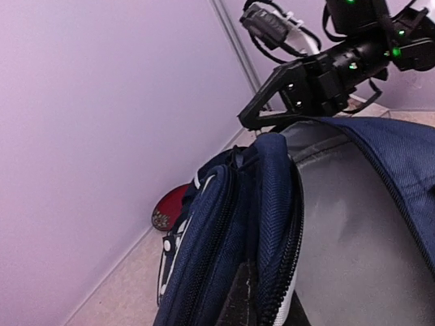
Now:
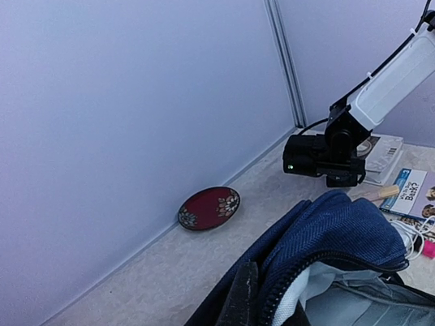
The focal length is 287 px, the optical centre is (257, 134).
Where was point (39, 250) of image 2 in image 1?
[29, 275]
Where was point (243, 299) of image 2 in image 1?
on the gripper
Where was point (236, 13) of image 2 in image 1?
[177, 10]
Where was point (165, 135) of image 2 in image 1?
[124, 144]
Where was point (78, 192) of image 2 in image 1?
[52, 213]
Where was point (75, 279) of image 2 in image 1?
[68, 295]
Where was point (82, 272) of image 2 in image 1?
[72, 288]
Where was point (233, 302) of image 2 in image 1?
on the gripper
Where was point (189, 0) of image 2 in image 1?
[126, 8]
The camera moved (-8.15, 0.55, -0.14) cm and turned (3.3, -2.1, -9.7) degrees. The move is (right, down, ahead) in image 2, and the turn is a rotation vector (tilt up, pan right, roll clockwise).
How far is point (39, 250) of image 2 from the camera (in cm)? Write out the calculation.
Same point in image 1: (29, 275)
Lens distortion: too large to triangulate
Estimated depth ≈ 44.7 cm
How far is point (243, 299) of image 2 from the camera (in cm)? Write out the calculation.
Same point in image 1: it moves with the camera, so can't triangulate
Estimated depth ≈ 7.0 cm
